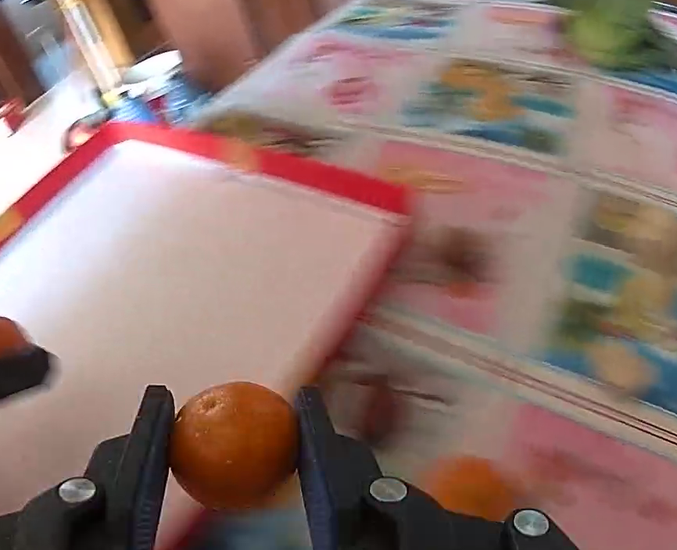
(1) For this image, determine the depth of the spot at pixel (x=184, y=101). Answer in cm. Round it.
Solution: 154 cm
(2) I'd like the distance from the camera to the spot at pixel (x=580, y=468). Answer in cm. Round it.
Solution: 17 cm
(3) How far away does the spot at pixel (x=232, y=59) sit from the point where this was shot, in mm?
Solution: 1510 mm
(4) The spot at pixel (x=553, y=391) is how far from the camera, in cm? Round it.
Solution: 19 cm
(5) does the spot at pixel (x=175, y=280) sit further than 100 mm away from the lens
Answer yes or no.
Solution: yes
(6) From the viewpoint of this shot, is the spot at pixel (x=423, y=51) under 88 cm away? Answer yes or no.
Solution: yes
